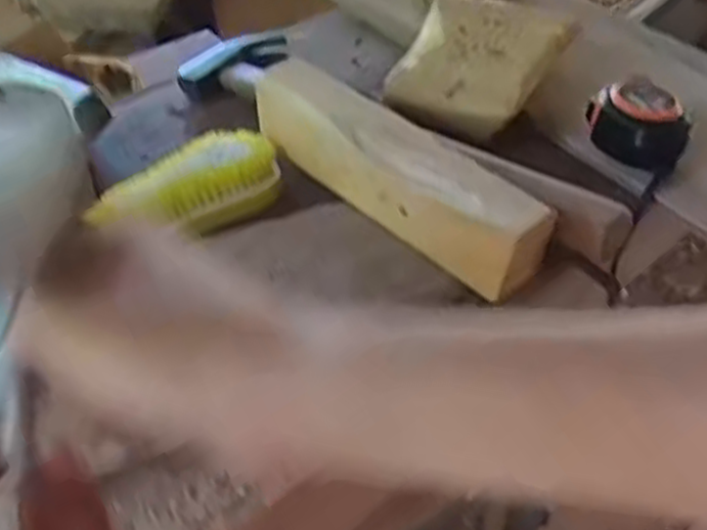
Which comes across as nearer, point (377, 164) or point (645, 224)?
point (377, 164)

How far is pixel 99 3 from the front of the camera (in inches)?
65.26

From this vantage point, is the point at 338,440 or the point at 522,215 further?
the point at 522,215

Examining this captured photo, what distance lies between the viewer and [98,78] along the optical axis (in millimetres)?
718

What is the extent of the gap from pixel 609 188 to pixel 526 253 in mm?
170

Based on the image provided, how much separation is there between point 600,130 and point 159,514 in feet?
1.257

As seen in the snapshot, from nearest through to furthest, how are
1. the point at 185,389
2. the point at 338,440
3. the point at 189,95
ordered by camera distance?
the point at 185,389 → the point at 338,440 → the point at 189,95

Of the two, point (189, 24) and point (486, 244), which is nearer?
point (486, 244)

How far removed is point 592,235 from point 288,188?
8.04 inches

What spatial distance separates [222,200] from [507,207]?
192mm

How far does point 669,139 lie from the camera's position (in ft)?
1.762

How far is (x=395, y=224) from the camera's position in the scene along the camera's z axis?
19.27 inches

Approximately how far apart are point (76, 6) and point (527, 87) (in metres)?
1.352

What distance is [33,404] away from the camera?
0.257m

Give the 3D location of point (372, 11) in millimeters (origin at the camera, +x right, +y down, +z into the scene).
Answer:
(17, -224, 720)

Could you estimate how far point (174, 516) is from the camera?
0.398 metres

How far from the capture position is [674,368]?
258 mm

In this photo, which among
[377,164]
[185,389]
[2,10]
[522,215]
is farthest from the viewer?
[2,10]

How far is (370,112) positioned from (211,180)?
0.112m

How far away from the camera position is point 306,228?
1.668 feet

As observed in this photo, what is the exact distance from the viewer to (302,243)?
496 mm

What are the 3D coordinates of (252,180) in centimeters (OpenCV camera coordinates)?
(-6.6, -5.5, 53.7)

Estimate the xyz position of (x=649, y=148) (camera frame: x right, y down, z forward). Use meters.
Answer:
(0.199, -0.078, 0.540)
